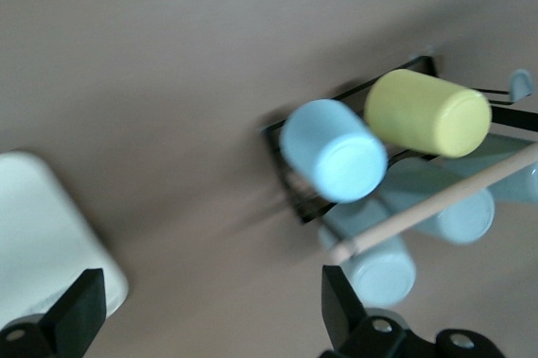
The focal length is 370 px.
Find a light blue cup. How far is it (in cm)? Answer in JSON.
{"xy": [326, 143], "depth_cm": 29.4}
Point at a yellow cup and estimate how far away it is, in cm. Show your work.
Location: (417, 111)
Endpoints: (417, 150), (438, 79)
Size in the image = sqrt((438 - 417)**2 + (150 - 79)**2) = 74 px
True size ~ 6.4 cm
Depth = focal length * true size / size in the image = 370 * 6.4 / 74 = 32.0 cm
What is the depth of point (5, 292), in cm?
40.8
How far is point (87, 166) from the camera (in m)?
0.400
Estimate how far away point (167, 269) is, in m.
0.447
